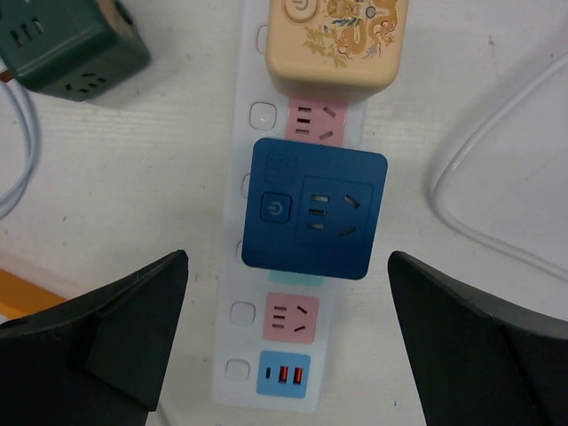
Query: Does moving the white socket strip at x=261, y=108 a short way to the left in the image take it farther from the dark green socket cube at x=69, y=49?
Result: no
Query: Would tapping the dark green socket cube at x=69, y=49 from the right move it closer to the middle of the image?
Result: no
